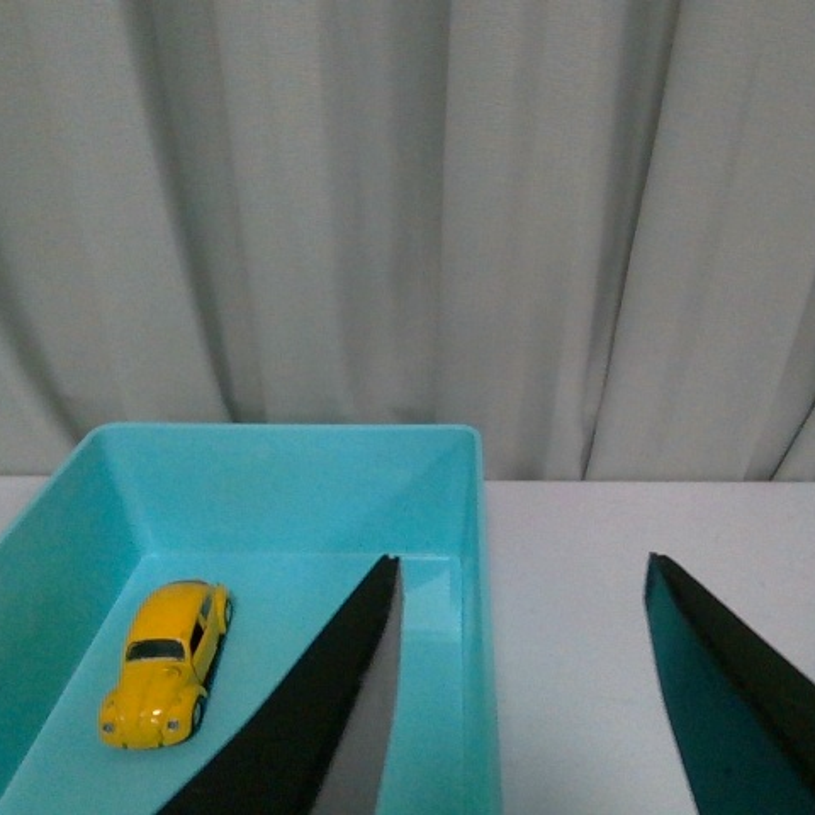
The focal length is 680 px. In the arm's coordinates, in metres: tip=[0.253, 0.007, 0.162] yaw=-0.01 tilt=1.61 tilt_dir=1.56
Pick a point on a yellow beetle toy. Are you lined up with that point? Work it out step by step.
Yellow beetle toy: pixel (168, 661)
Where the gripper would land if lowered vertically: below the picture
Offset right in the picture ≈ -0.151 m
Offset up in the picture ≈ 0.173 m
Picture right, in the arm's axes = (cos(yaw), sin(yaw)) = (cos(-0.01), sin(-0.01)) = (1.000, -0.010)
Picture up, in the arm's axes = (-sin(yaw), cos(yaw)) = (0.010, 1.000)
Move = offset right · picture right + offset up · picture up = -0.151 · (1.000, -0.010) + 0.173 · (0.010, 1.000) = (-0.149, 0.175) m
Target = tip + move = (0.253, 0.007) + (-0.149, 0.175) = (0.104, 0.182) m
Length of the move = √((-0.149)² + 0.175²) = 0.230 m
Lined up (within 0.02 m)? 0.230 ≥ 0.02, so no
